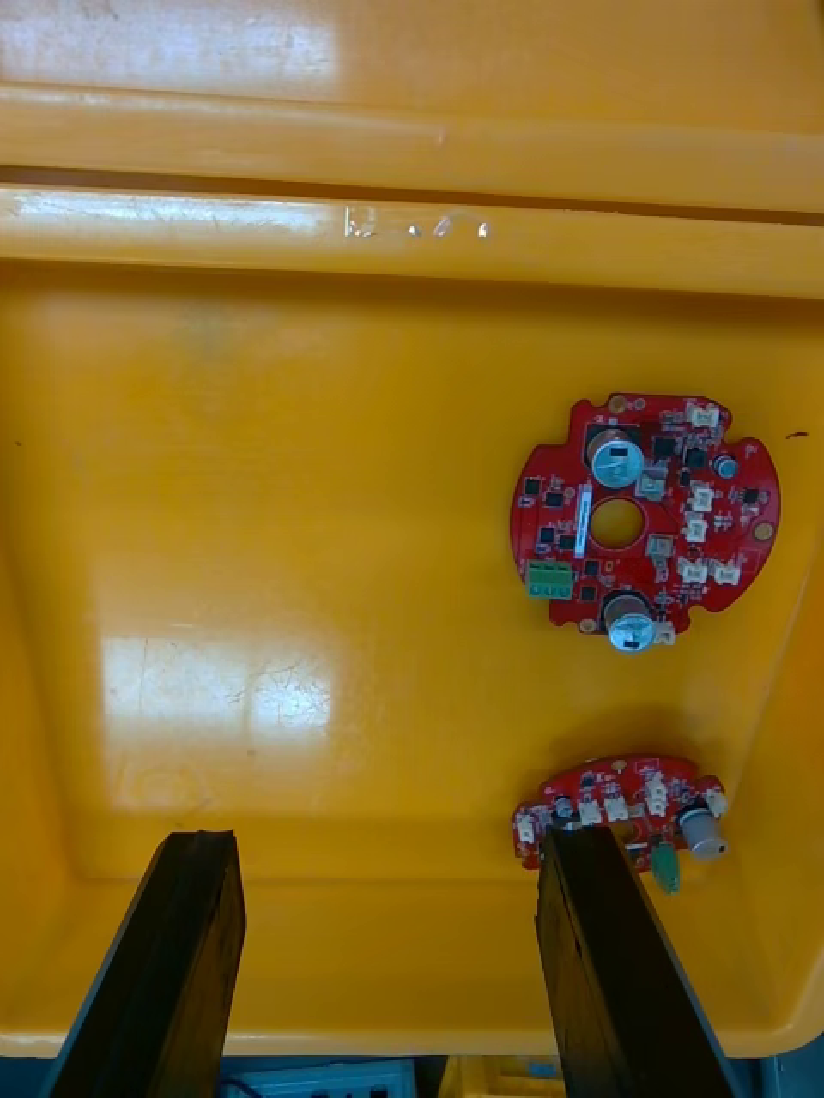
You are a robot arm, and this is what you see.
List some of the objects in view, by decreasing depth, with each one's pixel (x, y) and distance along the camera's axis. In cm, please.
1. red circuit board: [641, 796], 27.9 cm
2. red circuit board: [709, 505], 22.9 cm
3. yellow plastic bin: [296, 297], 21.2 cm

